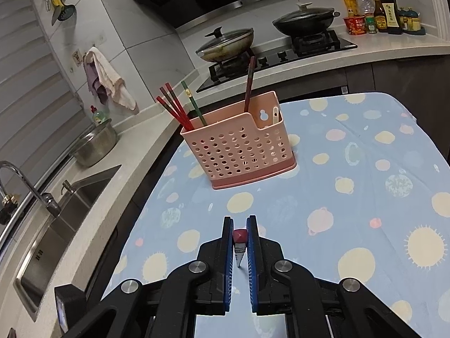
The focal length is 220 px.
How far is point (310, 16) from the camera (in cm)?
73.8
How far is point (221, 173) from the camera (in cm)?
44.1
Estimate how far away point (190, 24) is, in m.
1.101
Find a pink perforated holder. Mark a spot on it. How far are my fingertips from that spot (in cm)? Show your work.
Where the fingertips would meet: at (242, 230), depth ≈ 12.9 cm
Pink perforated holder: at (238, 151), depth ≈ 40.6 cm
Forward = object depth − fingertip depth = 40.6 − 12.9 = 27.7 cm
Right of the fingertips ≈ -0.5 cm
Down from the fingertips ≈ -7.1 cm
Total distance = √(forward² + right² + down²) = √(27.7² + (-0.5)² + (-7.1)²) = 28.6 cm
